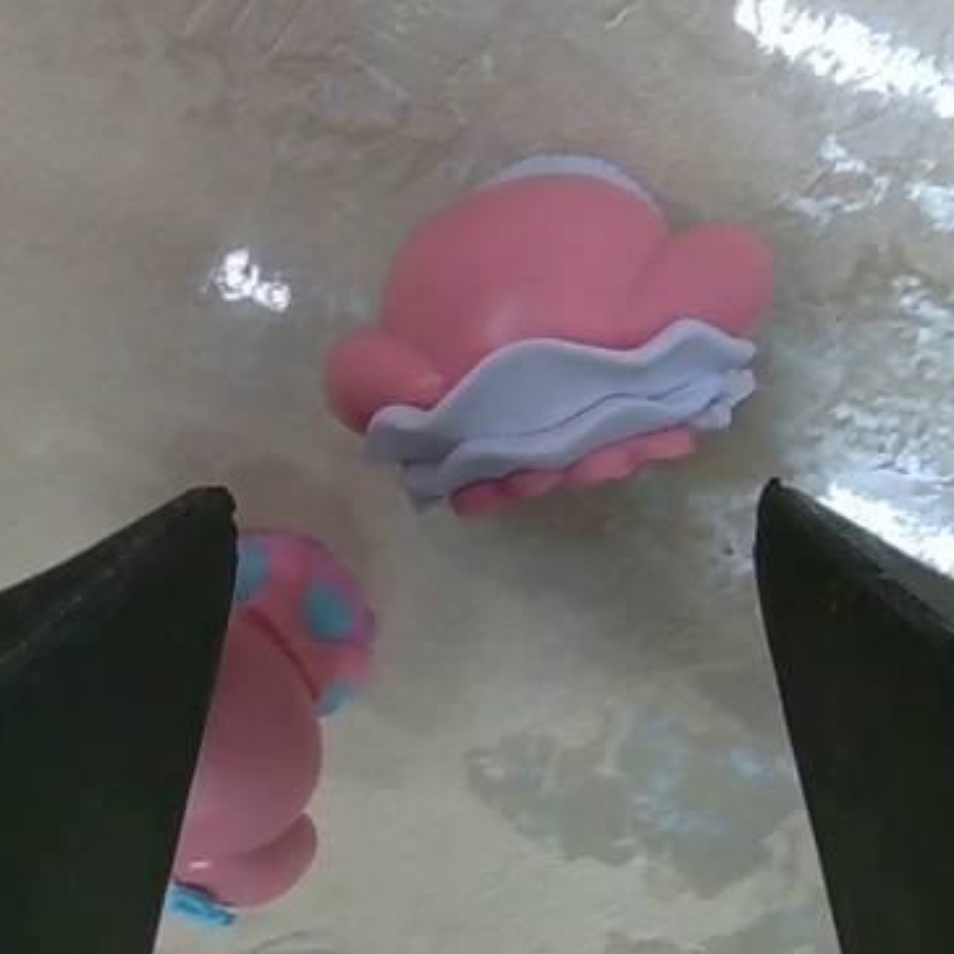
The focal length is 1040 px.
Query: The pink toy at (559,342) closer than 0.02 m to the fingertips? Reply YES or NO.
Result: NO
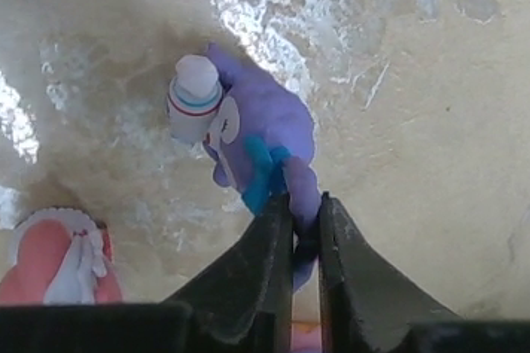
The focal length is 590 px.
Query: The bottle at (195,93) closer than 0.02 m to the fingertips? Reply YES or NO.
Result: NO
